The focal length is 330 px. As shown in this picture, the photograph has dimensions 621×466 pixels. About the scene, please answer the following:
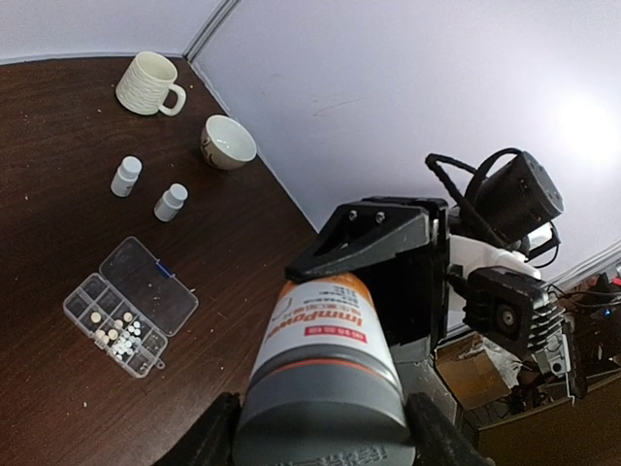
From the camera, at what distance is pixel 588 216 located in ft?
1.810

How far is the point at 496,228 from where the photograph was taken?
223 millimetres

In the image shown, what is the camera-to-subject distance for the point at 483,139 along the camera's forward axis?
0.600 metres

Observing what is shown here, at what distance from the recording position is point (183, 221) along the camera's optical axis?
49.2cm

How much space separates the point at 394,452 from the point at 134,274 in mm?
394

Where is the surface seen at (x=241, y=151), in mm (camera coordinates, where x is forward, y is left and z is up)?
(614, 154, 179)

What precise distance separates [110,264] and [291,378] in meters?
0.379

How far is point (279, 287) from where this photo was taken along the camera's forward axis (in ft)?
1.902

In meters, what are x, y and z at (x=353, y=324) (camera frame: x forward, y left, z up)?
(0.108, -0.012, -0.028)

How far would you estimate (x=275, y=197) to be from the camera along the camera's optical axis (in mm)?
704

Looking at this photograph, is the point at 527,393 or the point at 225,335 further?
the point at 527,393

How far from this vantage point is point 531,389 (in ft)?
9.918

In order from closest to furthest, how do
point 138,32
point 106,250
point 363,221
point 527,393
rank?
point 363,221 → point 106,250 → point 138,32 → point 527,393

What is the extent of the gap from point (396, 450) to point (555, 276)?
769 mm

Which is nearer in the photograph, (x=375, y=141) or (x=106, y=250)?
(x=106, y=250)

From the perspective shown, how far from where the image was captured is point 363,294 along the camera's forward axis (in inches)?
5.70

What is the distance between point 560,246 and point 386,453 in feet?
2.464

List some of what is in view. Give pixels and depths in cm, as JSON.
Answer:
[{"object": "organizer box", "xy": [81, 299], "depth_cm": 30.6}, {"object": "grey cap", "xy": [325, 413], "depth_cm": 6.8}, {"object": "pills", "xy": [115, 332], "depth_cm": 32.5}]
